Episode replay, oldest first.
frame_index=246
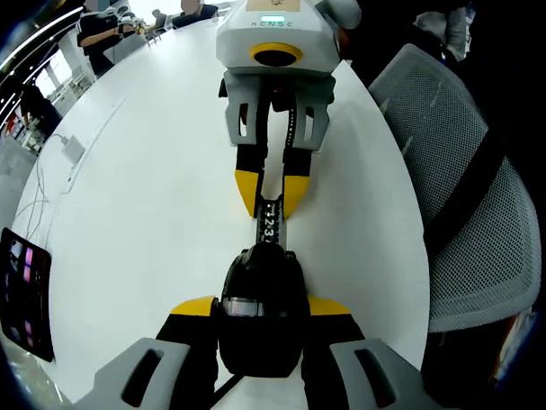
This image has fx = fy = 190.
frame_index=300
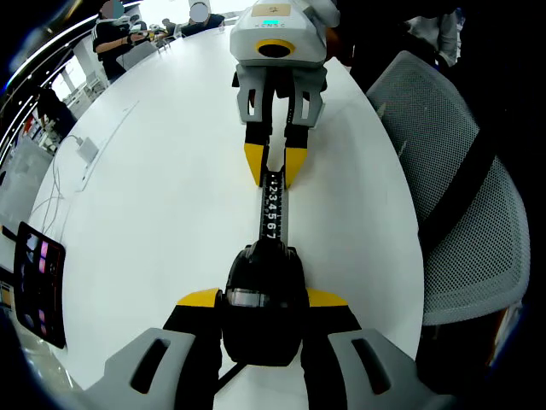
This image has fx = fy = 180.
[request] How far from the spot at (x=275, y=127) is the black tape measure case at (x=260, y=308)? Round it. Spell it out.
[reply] Twenty-four centimetres.
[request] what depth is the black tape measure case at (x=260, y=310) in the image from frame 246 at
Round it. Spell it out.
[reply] Eight centimetres.
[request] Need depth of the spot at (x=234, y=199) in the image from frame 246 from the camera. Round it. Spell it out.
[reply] Twenty centimetres.
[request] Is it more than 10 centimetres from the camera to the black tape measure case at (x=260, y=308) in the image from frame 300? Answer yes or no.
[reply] No.
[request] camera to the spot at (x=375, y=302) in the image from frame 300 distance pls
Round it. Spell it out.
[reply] Fifteen centimetres.
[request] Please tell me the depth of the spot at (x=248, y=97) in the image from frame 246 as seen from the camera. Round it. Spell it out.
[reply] Thirteen centimetres.
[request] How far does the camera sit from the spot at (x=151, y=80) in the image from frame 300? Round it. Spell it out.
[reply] Forty-three centimetres.
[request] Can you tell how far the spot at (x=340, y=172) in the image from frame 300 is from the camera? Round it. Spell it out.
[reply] Twenty-two centimetres.
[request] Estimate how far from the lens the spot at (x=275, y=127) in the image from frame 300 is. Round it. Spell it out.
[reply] Twenty-five centimetres.
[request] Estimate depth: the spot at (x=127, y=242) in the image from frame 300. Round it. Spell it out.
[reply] Eighteen centimetres.
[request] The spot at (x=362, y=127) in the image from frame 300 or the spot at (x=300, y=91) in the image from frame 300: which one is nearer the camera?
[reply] The spot at (x=300, y=91) in the image from frame 300.
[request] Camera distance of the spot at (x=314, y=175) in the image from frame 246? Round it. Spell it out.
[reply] Twenty-two centimetres.
